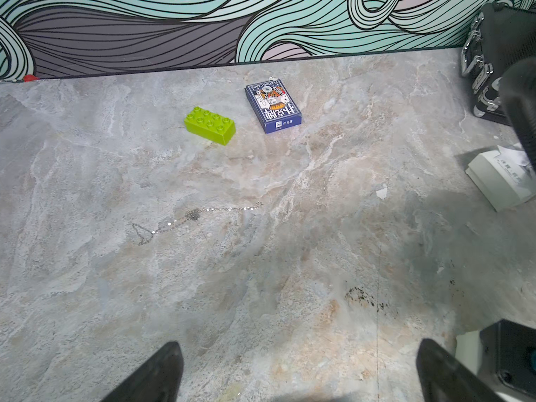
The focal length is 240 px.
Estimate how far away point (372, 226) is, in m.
0.299
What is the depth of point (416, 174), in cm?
34.5
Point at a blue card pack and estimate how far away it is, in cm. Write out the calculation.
Position in the image: (276, 110)
Edges: (255, 113), (289, 96)
Size in the image = sqrt((289 - 255)**2 + (113 - 96)**2) = 38 px
True size ~ 6.2 cm
Distance from the camera = focal length * true size / size in the image = 240 * 6.2 / 38 = 39.2 cm
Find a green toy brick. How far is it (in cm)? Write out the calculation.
Position in the image: (213, 126)
Edges: (187, 116), (233, 134)
Size in the image = sqrt((233 - 187)**2 + (134 - 116)**2) = 49 px
True size ~ 6.8 cm
Distance from the camera = focal length * true size / size in the image = 240 * 6.8 / 49 = 33.3 cm
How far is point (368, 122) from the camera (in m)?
0.391
